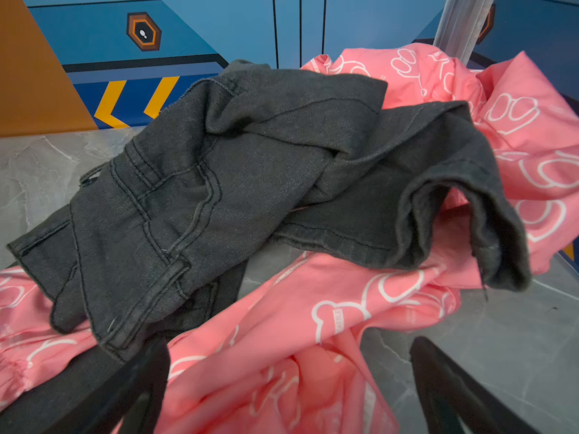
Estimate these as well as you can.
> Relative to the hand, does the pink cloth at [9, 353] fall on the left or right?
left
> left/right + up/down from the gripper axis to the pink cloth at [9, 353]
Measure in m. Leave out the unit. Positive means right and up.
-0.17, -0.05
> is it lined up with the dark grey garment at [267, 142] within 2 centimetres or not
No.
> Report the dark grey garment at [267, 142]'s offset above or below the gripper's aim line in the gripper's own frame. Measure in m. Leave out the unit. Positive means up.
0.05
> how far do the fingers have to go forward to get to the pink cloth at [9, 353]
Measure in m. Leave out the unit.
0.04
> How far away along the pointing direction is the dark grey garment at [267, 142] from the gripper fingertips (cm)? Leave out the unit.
11
